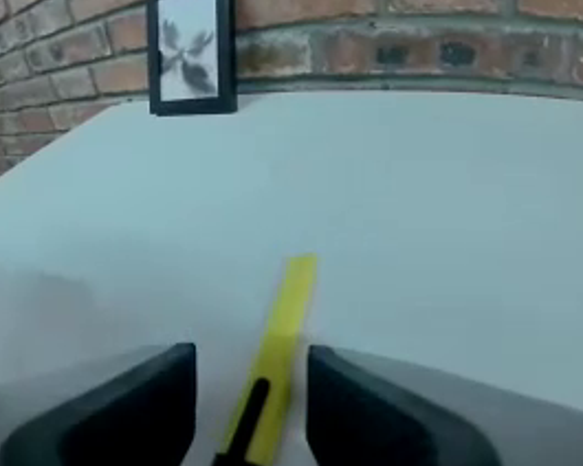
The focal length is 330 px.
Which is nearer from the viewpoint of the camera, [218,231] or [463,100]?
[218,231]

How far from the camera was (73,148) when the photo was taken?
32.4cm

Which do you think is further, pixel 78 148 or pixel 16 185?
pixel 78 148

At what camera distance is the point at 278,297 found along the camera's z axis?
150mm

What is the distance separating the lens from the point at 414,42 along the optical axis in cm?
27.4

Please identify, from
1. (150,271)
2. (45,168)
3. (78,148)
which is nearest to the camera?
(150,271)

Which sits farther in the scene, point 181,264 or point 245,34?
point 245,34

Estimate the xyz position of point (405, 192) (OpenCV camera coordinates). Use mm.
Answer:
(69, -23, 194)

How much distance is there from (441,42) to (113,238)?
0.319 m

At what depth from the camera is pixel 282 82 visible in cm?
34.3

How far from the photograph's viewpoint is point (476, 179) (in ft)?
0.633

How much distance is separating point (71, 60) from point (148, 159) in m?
0.329

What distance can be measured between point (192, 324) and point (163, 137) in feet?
0.733

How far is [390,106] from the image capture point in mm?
283

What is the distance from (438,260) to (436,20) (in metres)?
0.235

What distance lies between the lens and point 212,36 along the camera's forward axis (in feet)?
0.960

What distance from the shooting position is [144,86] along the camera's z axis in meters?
0.404

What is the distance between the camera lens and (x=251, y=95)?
35.2 centimetres

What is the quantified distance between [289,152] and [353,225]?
0.304ft

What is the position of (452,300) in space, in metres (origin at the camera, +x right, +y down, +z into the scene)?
(0.069, 0.030, 0.137)

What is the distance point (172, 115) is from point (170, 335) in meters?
0.282

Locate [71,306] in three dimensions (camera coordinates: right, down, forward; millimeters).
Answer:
(-116, 42, 155)

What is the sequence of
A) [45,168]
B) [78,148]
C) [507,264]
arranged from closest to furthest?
[507,264] → [45,168] → [78,148]
